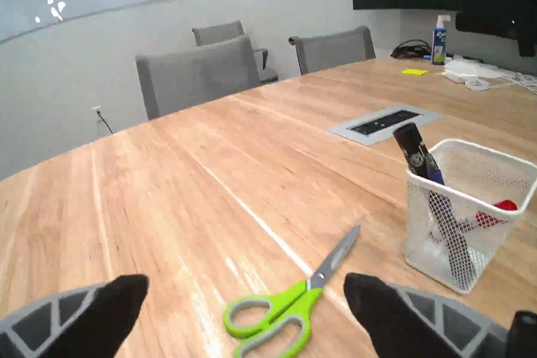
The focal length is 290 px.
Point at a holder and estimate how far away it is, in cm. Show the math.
Position in the image: (472, 216)
Endpoints: (406, 178), (508, 235)
Apparent span = √((508 - 406)² + (235 - 178)²) = 117 px
Physical span ≈ 8.9 cm
Depth = focal length × physical span / apparent span = 290 × 8.9 / 117 = 22.1 cm
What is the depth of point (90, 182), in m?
0.57
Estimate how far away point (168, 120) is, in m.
0.85
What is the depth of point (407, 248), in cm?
28.2
